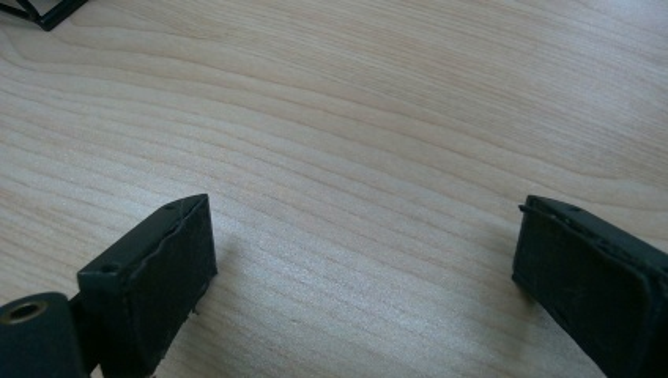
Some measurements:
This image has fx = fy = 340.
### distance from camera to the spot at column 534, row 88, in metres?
0.130 m

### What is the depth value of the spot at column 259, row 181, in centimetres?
11.3 cm

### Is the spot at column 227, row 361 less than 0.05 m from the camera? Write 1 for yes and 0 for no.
0

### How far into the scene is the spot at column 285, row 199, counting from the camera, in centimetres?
11.0 cm

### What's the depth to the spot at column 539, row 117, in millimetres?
124 mm

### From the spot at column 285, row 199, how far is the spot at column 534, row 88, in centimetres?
10.3 cm

